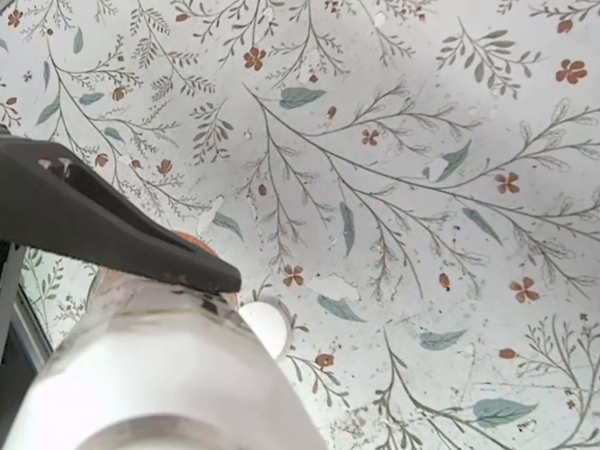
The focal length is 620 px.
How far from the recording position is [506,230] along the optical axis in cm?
40.6

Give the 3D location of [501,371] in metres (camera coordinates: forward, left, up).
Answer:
(0.382, -0.106, -0.075)

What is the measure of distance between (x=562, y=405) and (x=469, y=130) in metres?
0.160

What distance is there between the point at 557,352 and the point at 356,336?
0.348 ft

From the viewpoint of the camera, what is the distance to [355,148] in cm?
43.9

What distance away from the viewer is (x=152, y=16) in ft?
1.669

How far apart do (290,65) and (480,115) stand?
13.4cm

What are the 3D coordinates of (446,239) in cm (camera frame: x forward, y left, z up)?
(40.9, -8.4, -0.7)

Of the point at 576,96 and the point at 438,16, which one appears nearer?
the point at 576,96

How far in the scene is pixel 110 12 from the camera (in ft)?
1.702

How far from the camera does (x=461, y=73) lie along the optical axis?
1.450 feet

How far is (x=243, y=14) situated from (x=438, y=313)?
0.259m

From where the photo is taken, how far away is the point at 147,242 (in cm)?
16.3

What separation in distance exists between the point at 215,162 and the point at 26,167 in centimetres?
31.1

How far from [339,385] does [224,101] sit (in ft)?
0.692

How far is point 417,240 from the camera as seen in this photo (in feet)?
1.353

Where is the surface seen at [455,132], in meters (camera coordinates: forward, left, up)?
(0.430, -0.094, 0.057)

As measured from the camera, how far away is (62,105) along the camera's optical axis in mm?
497

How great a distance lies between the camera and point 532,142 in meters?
0.420
